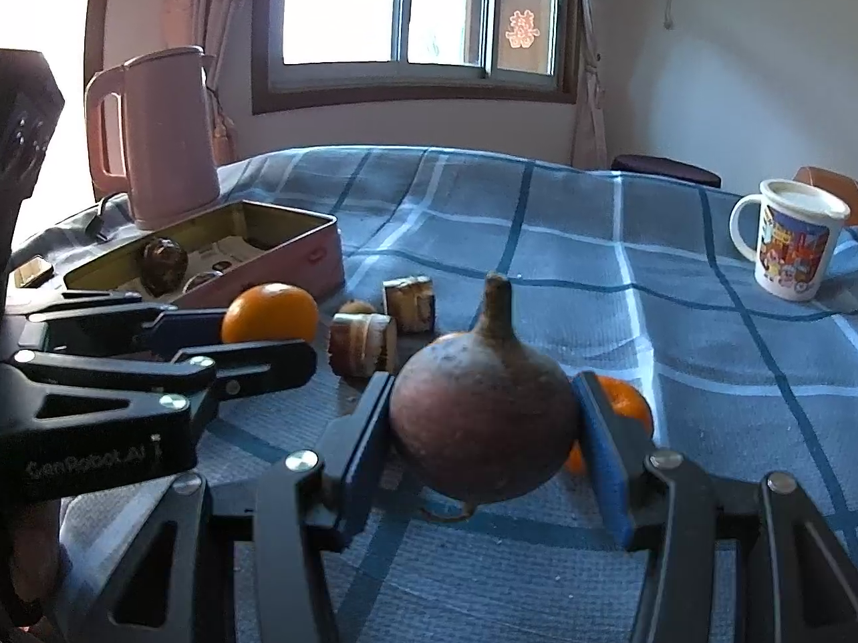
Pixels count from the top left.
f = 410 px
Prompt: If you index the photo as a matrix with rows counted from the top, does the brown stem at 496,318 sit in an earlier row than the printed white mug at 801,219?
Response: no

Prompt: Sweeping a sheet leftward across the whole view, which ends up covered first: the orange at 266,312 or the brown stem at 496,318?
Response: the brown stem

Prompt: The printed white mug at 801,219 should sit in the middle of the final image. Adding canvas is not allowed, only trimming: which side, right or left?
Response: left

Prompt: Which way does the orange at 266,312 slide in the picture if it's pulled away from the brown stem at 496,318, right or left?
Response: left

Prompt: If someone looked at this image through the back of the sheet, on which side of the small brown fruit at 486,418 would they see the printed white mug at 801,219, left or right?
Response: left

Prompt: Trimming the image upward from its lower edge, which of the small brown fruit at 486,418 or the orange at 266,312 is the last to be trimmed off?
Response: the orange

